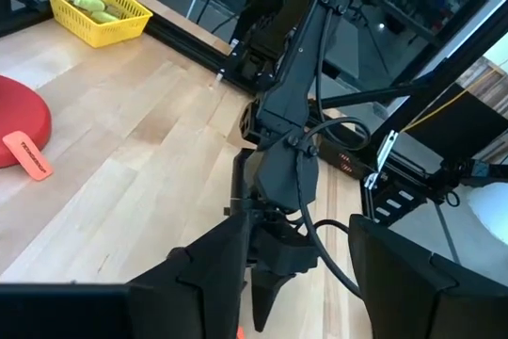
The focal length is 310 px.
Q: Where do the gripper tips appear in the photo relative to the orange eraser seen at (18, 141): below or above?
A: The gripper tips appear below the orange eraser seen at (18, 141) in the photo.
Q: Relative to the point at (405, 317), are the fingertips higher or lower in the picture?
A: The fingertips are higher in the picture.
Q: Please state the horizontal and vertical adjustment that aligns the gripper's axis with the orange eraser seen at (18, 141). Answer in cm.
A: You'd move 29.9 cm to the left and 2.9 cm down.
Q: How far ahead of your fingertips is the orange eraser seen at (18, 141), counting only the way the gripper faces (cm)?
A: That'd be 24.0 cm.
